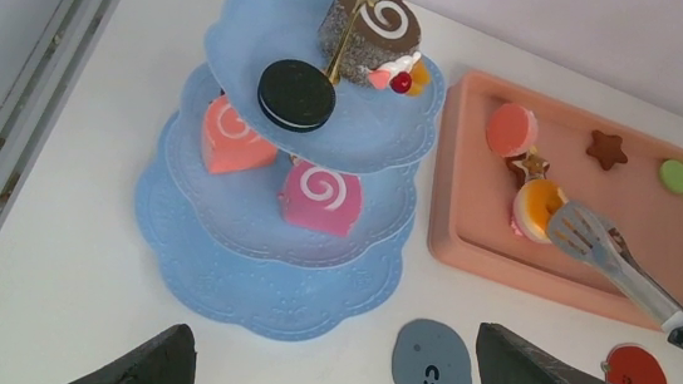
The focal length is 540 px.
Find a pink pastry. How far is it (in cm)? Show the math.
Location: (510, 128)
Edge pixels: (512, 103), (512, 157)
Apparent size = 157 - 103 = 54 px
Actual size ≈ 5.9 cm
Depth = focal length * actual size / apparent size = 540 * 5.9 / 54 = 59.0 cm
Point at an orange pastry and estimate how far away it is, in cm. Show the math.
Location: (532, 205)
Edge pixels: (526, 236), (547, 179)
Apparent size = sqrt((547 - 526)^2 + (236 - 179)^2) = 61 px
Actual size ≈ 6.4 cm
Depth = focal length * actual size / apparent size = 540 * 6.4 / 61 = 56.7 cm
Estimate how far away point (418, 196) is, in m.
0.577
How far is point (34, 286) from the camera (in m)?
0.449
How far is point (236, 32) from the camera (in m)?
0.327
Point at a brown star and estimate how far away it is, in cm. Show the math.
Location: (607, 148)
Edge pixels: (588, 145), (626, 157)
Apparent size = sqrt((626 - 588)^2 + (157 - 145)^2) = 40 px
Actual size ≈ 4.7 cm
Depth = focal length * actual size / apparent size = 540 * 4.7 / 40 = 63.5 cm
